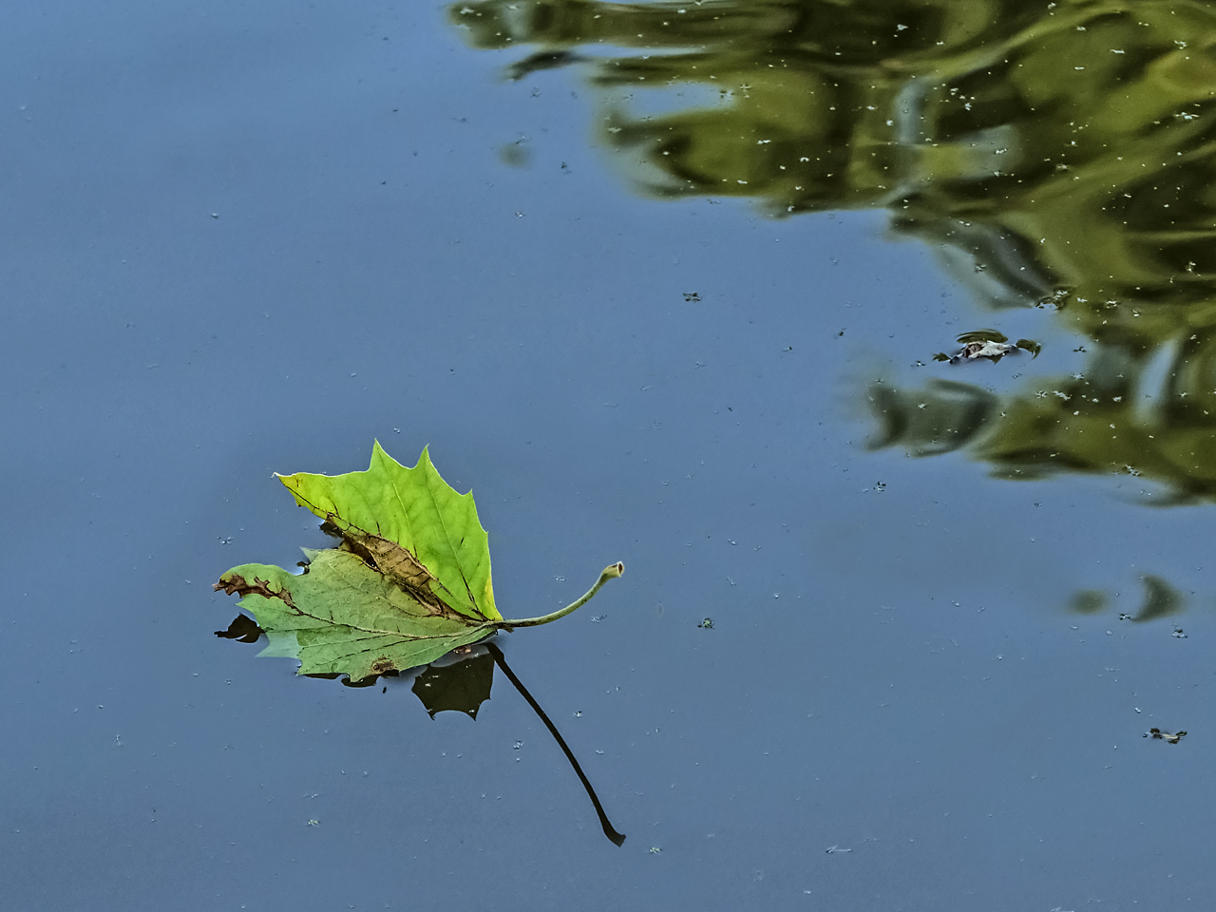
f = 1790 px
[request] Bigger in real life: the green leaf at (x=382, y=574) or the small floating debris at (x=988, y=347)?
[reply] The green leaf
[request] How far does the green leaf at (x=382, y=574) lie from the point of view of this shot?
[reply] 72.6 cm
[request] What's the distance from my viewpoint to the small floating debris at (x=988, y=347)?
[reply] 84.1 cm
